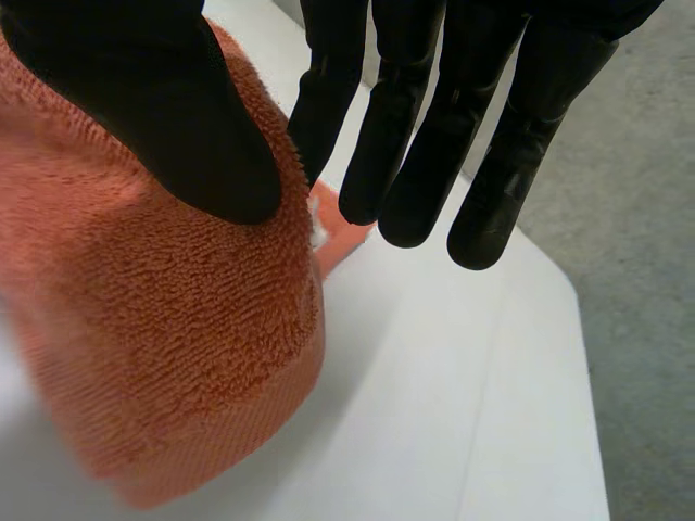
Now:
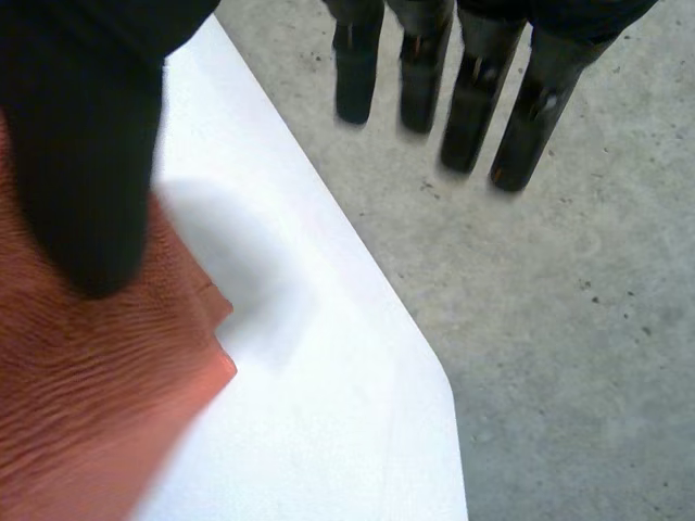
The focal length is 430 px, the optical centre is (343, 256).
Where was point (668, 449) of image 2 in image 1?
out of view
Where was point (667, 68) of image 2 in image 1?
out of view
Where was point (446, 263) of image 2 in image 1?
[547, 180]
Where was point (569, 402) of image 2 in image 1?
out of view
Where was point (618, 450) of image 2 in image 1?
out of view
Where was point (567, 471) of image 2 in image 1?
out of view
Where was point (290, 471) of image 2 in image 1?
[422, 314]
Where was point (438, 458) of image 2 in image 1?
[554, 332]
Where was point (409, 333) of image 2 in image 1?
[523, 247]
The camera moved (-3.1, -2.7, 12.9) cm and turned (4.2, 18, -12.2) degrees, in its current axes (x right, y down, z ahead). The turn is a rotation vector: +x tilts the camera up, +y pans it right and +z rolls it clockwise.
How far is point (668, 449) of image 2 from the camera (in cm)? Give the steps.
Match in image 1: out of view, so can't triangulate
Depth: about 56.0 cm
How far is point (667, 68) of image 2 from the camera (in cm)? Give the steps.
Match in image 1: out of view, so can't triangulate
Depth: about 45.3 cm
